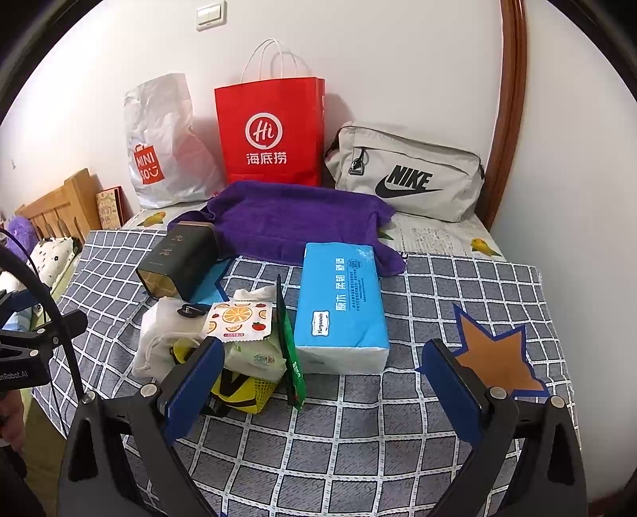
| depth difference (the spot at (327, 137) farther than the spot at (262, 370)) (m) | 0.38 |
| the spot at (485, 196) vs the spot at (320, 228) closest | spot at (320, 228) |
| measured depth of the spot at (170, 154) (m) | 0.41 |
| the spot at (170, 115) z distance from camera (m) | 0.37 |
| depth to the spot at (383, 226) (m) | 0.45 |
